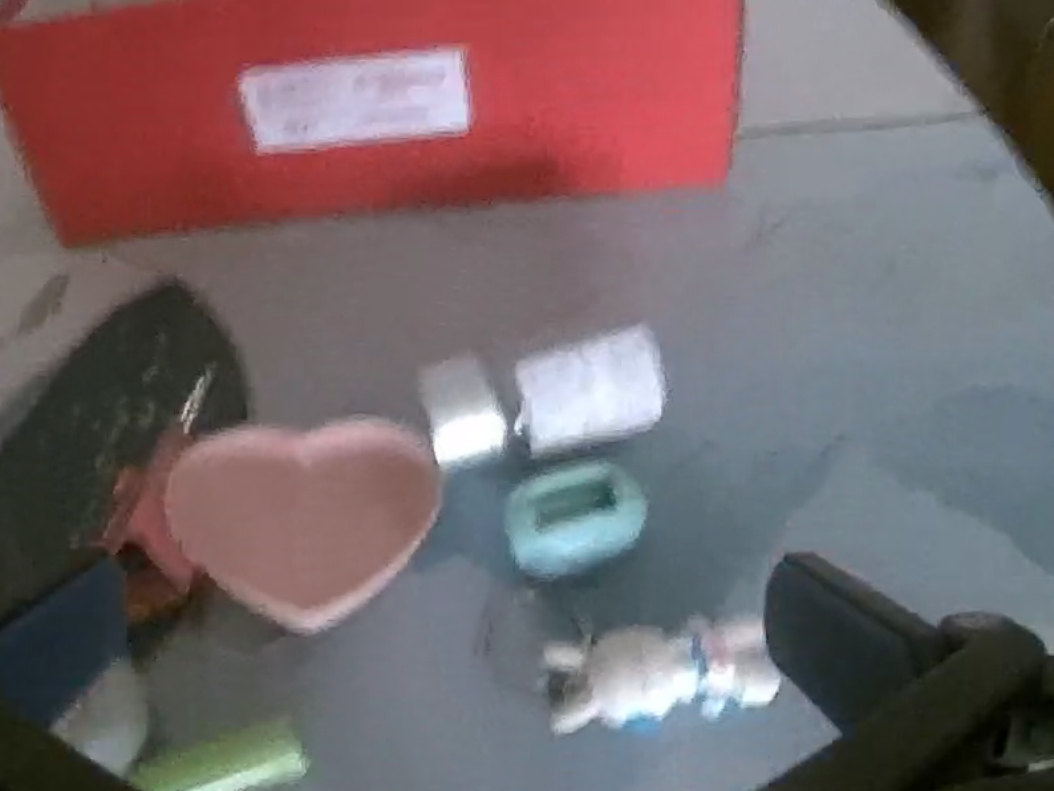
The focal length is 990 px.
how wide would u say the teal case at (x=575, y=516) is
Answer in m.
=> 0.038 meters.
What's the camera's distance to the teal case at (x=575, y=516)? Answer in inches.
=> 9.9 inches.
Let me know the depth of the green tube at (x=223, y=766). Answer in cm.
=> 21.5 centimeters.
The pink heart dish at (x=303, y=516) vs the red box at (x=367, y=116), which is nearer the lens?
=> The pink heart dish.
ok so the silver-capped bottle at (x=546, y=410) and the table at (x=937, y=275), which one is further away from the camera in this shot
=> The table.
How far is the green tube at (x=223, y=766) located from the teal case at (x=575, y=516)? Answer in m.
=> 0.109 meters.
